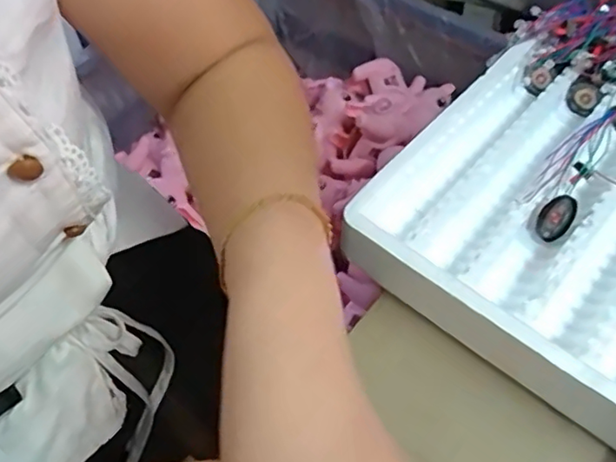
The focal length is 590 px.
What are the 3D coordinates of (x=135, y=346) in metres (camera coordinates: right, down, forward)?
(-0.097, 0.065, 0.334)

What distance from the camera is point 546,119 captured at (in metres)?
0.388

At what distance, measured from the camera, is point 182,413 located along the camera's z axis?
0.397m

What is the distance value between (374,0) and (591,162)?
31.41 inches

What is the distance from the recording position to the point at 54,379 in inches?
11.94

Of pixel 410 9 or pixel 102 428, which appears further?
pixel 410 9

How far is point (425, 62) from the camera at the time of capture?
1.037 metres

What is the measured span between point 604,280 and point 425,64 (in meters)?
0.781

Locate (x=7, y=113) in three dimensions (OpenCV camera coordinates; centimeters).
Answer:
(-9.5, -3.7, 18.8)

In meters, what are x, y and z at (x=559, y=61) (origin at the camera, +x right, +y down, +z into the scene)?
(0.169, -0.114, 0.395)

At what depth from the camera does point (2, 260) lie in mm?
217

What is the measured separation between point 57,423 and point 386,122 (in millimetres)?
705

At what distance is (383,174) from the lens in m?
0.334

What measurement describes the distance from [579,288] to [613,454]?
3.53 inches

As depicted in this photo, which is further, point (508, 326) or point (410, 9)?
point (410, 9)

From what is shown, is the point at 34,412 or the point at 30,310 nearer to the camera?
the point at 30,310

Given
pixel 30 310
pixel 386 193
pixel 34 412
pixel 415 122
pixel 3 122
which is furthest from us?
pixel 415 122

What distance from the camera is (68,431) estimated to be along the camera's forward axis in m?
0.299

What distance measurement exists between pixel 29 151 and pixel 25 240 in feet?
0.122

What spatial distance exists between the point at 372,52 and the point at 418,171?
810mm

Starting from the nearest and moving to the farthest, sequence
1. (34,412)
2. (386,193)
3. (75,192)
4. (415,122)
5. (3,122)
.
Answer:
(3,122) → (75,192) → (34,412) → (386,193) → (415,122)

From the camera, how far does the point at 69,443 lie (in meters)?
0.299

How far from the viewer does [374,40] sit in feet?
3.548
